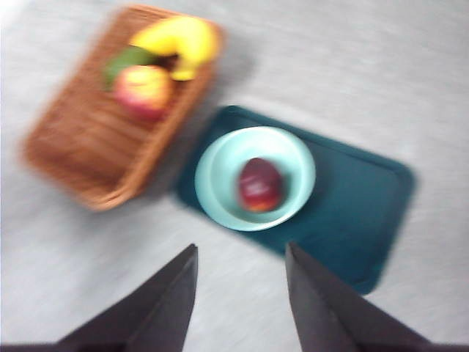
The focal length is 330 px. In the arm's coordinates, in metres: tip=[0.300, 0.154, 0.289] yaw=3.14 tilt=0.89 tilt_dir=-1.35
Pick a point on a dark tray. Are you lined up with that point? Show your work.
Dark tray: at (352, 221)
Spot straight below the gripper: (304, 316)
Gap right in the image ~ 0.061 m
Gap up in the image ~ 0.097 m
Image right, in the arm's axes = (cos(yaw), sin(yaw)) = (cos(3.14), sin(3.14)) = (-1.000, 0.002)
Image up, in the arm's axes = (-sin(yaw), cos(yaw)) = (-0.002, -1.000)
Move = gap right * image right + gap up * image up = 0.061 * (-1.000, 0.002) + 0.097 * (-0.002, -1.000) = (-0.061, -0.097) m
Target = tip + move = (0.300, 0.154) + (-0.061, -0.097) = (0.239, 0.057) m
Distance to move = sqrt((-0.061)**2 + (-0.097)**2) = 0.115 m
Lined up (within 0.02 m)? 0.115 >= 0.02, so no
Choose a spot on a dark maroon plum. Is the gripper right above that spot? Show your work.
Dark maroon plum: at (260, 184)
Spot straight below the gripper: (304, 316)
Gap right in the image ~ -0.030 m
Gap up in the image ~ 0.123 m
Image right, in the arm's axes = (cos(yaw), sin(yaw)) = (cos(3.14), sin(3.14)) = (-1.000, 0.002)
Image up, in the arm's axes = (-sin(yaw), cos(yaw)) = (-0.002, -1.000)
Move = gap right * image right + gap up * image up = -0.030 * (-1.000, 0.002) + 0.123 * (-0.002, -1.000) = (0.030, -0.123) m
Target = tip + move = (0.300, 0.154) + (0.030, -0.123) = (0.330, 0.031) m
Distance to move = sqrt(0.030**2 + (-0.123)**2) = 0.127 m
Lined up (within 0.02 m)? 0.127 >= 0.02, so no
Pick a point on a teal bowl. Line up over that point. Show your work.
Teal bowl: at (220, 172)
Spot straight below the gripper: (304, 316)
Gap right in the image ~ -0.080 m
Gap up in the image ~ 0.153 m
Image right, in the arm's axes = (cos(yaw), sin(yaw)) = (cos(3.14), sin(3.14)) = (-1.000, 0.002)
Image up, in the arm's axes = (-sin(yaw), cos(yaw)) = (-0.002, -1.000)
Move = gap right * image right + gap up * image up = -0.080 * (-1.000, 0.002) + 0.153 * (-0.002, -1.000) = (0.080, -0.153) m
Target = tip + move = (0.300, 0.154) + (0.080, -0.153) = (0.380, 0.001) m
Distance to move = sqrt(0.080**2 + (-0.153)**2) = 0.173 m
Lined up to begin with (within 0.02 m)? 0.173 >= 0.02, so no
